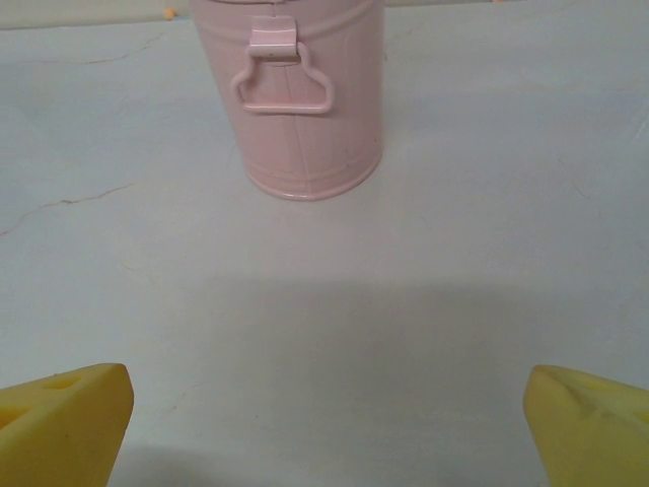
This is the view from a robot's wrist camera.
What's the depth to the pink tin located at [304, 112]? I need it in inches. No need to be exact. It's 7 inches away.
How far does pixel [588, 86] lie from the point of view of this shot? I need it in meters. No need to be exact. 0.27 meters.
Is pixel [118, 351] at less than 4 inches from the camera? no
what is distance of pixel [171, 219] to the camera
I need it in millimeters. Roughly 241 millimeters.
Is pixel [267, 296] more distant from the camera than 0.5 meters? no
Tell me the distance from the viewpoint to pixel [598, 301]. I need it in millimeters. The depth is 185 millimeters.
